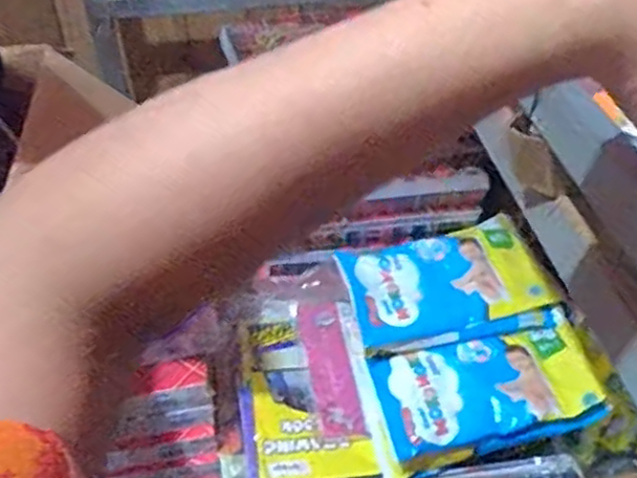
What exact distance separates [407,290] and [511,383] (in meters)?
0.144

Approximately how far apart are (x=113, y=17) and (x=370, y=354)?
2.093 ft

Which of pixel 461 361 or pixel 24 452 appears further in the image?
pixel 461 361

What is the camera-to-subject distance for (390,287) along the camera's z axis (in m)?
0.730

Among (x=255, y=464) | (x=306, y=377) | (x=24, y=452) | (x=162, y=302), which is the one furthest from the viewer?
(x=306, y=377)

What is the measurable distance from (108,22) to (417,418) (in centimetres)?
72.8

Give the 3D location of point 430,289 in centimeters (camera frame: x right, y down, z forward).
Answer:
(11.9, 5.4, 73.4)

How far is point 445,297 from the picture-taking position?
727 mm

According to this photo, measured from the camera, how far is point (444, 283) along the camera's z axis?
73.7cm

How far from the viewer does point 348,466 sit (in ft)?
2.238

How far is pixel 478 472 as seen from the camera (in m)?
0.669

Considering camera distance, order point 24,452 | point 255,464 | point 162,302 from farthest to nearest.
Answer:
point 255,464 > point 162,302 > point 24,452

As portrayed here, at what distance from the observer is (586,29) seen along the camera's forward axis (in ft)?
0.689

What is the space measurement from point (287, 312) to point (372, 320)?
0.410ft

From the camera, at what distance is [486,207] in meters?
0.805

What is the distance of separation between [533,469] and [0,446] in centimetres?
57.4

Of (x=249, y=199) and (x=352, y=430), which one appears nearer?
(x=249, y=199)

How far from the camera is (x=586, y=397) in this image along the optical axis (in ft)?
2.105

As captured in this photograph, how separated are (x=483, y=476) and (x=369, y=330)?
180mm

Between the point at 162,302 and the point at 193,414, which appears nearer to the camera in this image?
the point at 162,302

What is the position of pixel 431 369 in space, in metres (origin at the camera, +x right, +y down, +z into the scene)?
(0.114, 0.132, 0.696)

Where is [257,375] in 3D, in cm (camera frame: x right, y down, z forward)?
(-6.5, 14.6, 73.9)

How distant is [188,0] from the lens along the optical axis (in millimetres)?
1057
